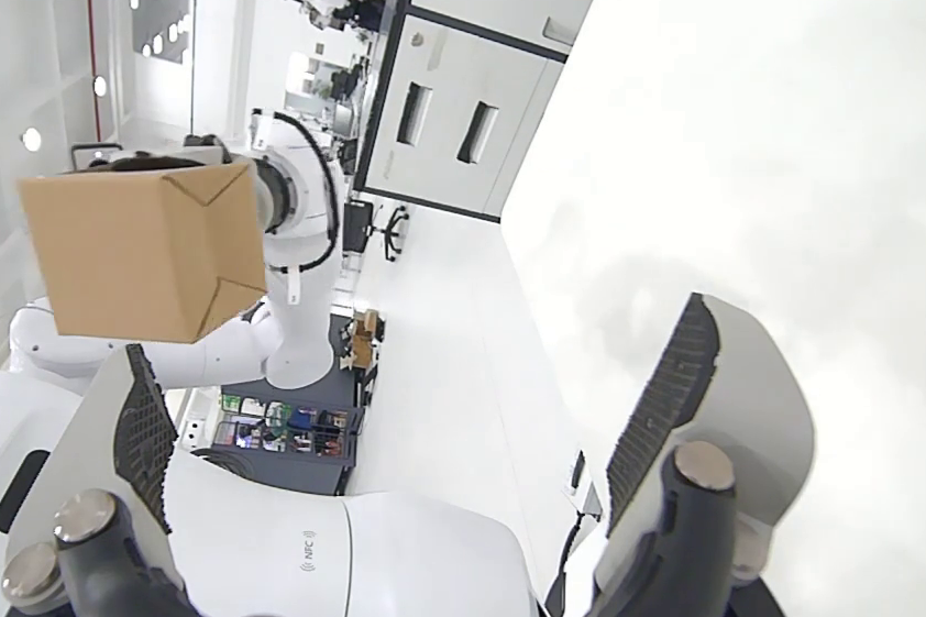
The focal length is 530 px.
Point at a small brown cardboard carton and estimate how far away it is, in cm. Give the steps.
Position in the image: (139, 252)
Endpoints: (138, 171), (148, 340)
Span in pixels = √((148 - 138)² + (340 - 171)²) = 169 px
Actual span ≈ 8.2 cm
Depth = focal length × actual span / span in pixels = 530 × 8.2 / 169 = 25.7 cm
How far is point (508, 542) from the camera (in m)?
0.555
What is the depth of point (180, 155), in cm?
30.5
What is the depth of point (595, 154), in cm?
57.8
